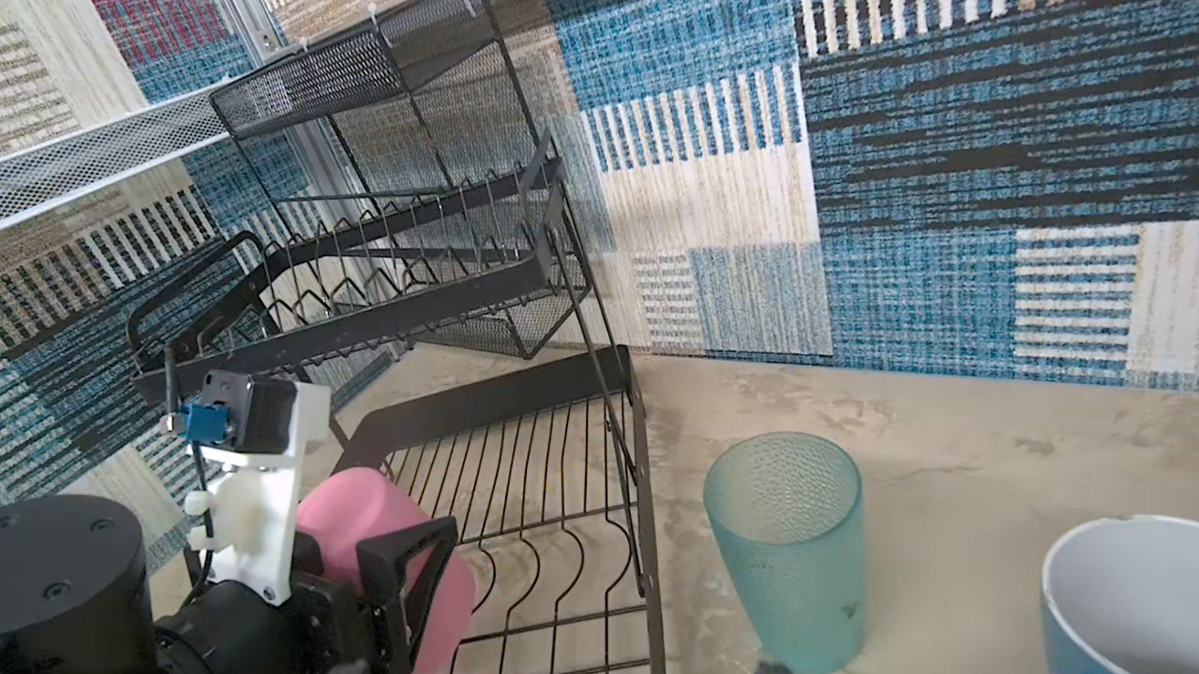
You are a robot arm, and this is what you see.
Prompt: Someone behind the camera has a finger on the blue mug. Should I tell them to slide it left or right to reach the frosted teal cup at [786, 485]?
Options: right | left
Response: left

Prompt: A curtain is lowered over the photo from its top edge. Which of the pink cup at [354, 508] or the blue mug gets covered first?
Options: the pink cup | the blue mug
Response: the pink cup

Prompt: If the picture loses rows of pixels from its top, does the pink cup at [354, 508] outlast the blue mug?
Options: yes | no
Response: no

Prompt: In a per-half count of items, which half's total, right or left, does the frosted teal cup at [786, 485] not add to?
Options: left | right
Response: left

Prompt: Facing the same way as the lens, would the pink cup at [354, 508] be off to your right or left?
Options: right | left
Response: left

Prompt: Taking x as the pixel column, increasing rightward, which object would argmin over x return: the blue mug or the pink cup at [354, 508]?
Options: the blue mug | the pink cup
Response: the pink cup

